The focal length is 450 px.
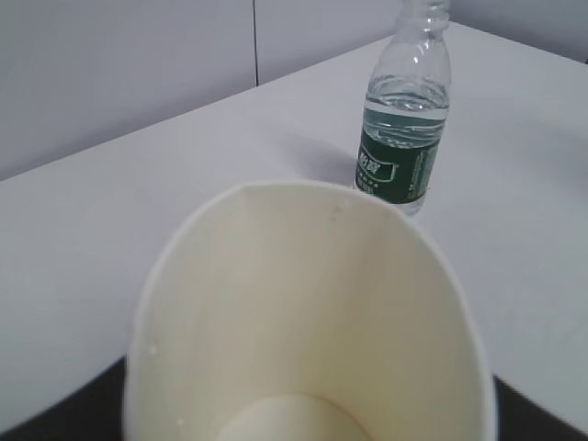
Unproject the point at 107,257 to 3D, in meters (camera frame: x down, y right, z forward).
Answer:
(0.038, -0.137, 0.334)

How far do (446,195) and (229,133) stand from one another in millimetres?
228

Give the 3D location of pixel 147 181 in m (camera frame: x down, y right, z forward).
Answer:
(-0.022, -0.132, 0.409)

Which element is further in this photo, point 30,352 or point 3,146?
point 3,146

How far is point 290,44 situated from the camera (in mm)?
589

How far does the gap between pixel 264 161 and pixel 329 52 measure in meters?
0.284

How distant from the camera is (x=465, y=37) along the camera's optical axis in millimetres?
738

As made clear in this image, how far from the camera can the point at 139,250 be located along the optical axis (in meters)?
0.341

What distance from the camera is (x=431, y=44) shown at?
0.287 m

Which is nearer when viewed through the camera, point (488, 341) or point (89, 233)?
point (488, 341)

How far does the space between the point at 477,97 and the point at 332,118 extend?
0.635ft

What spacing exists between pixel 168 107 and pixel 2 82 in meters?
0.163

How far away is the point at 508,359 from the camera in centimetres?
27.9

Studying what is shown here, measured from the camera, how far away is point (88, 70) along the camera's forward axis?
0.426 metres

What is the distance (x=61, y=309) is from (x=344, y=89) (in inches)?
16.09

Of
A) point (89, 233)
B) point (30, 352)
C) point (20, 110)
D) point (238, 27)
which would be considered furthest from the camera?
point (238, 27)

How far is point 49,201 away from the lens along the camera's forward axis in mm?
383

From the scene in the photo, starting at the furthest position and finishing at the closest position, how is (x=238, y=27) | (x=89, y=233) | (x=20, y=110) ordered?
(x=238, y=27), (x=20, y=110), (x=89, y=233)

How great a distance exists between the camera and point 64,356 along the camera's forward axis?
0.892 ft

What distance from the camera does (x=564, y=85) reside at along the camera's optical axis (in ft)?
1.967

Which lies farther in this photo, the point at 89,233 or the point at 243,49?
the point at 243,49

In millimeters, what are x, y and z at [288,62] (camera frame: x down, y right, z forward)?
(-191, -7, 602)

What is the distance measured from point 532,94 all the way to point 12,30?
1.864 feet
